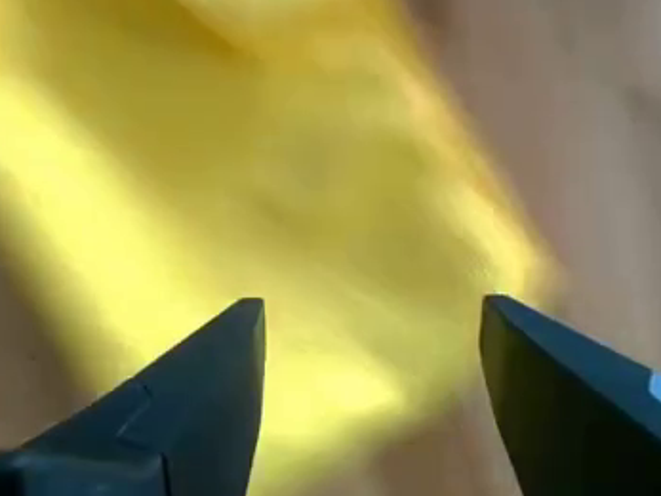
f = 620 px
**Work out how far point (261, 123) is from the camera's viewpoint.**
roughly 216 millimetres

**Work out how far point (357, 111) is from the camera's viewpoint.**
roughly 223 millimetres

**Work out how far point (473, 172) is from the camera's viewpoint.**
roughly 233 millimetres

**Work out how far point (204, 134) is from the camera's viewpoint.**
roughly 212 millimetres

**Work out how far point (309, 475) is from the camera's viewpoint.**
roughly 226 millimetres

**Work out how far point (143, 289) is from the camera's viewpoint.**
roughly 211 millimetres

